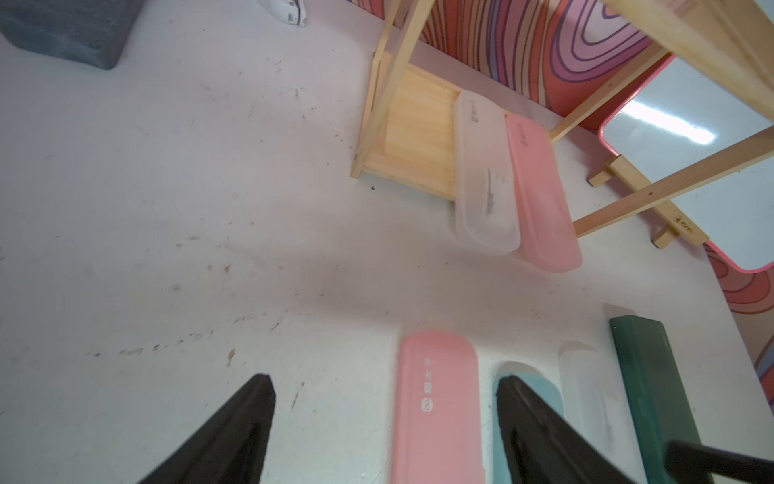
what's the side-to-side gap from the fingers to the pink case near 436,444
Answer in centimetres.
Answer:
Right 4.0 centimetres
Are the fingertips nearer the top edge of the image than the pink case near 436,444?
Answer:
Yes
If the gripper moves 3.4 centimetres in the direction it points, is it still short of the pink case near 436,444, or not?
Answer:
Yes
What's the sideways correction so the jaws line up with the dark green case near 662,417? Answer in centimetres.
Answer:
Right 30.8 centimetres
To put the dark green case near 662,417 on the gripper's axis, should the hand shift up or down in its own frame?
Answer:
Down
